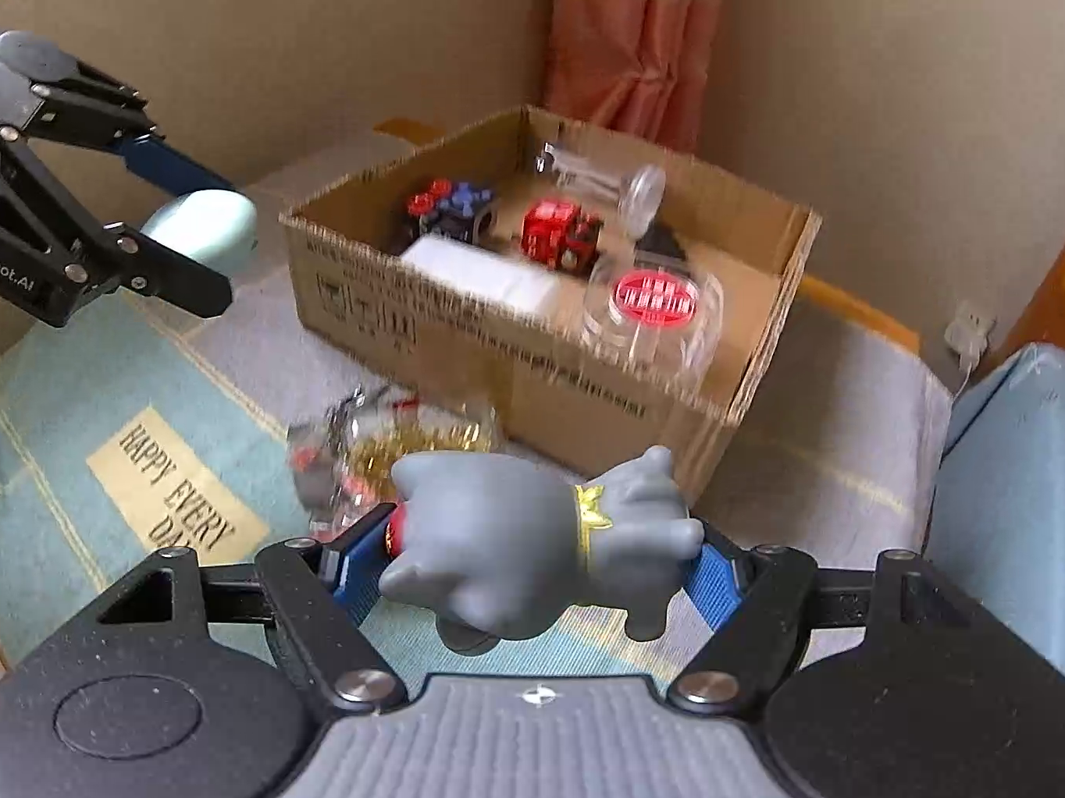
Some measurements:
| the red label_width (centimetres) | 4.4 |
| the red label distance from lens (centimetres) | 29.9 |
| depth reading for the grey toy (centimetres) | 11.1 |
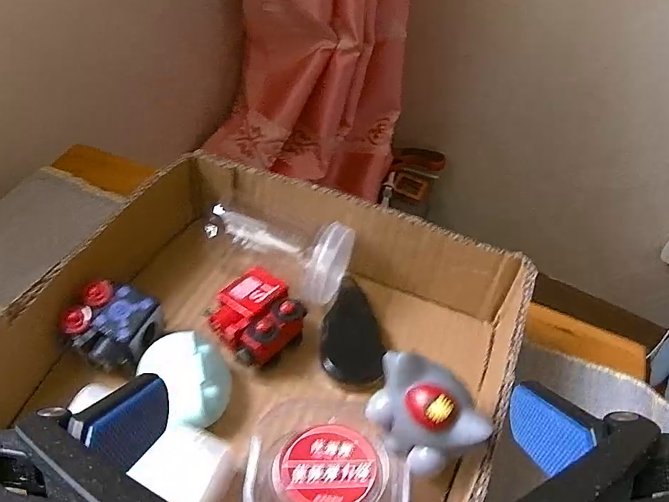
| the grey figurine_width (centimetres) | 3.7 |
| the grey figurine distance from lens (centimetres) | 20.6 |
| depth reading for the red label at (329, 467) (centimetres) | 23.0 |
